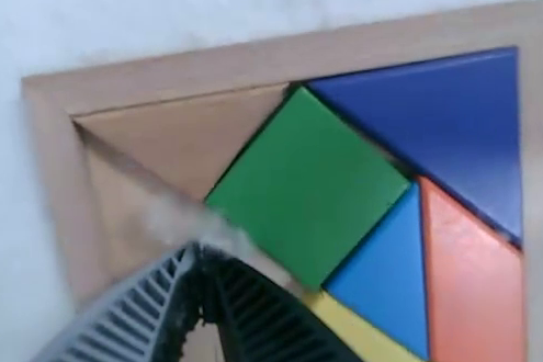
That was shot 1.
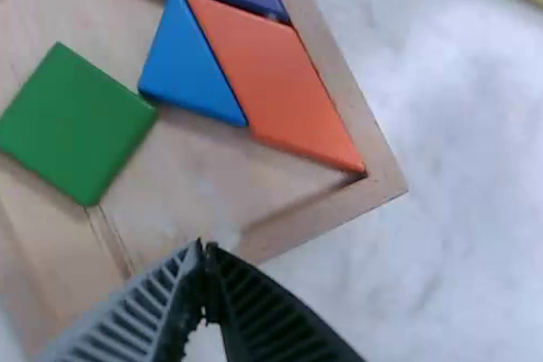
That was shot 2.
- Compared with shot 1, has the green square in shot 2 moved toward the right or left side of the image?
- Left
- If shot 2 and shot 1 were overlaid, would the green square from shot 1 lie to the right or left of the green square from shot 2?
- Right
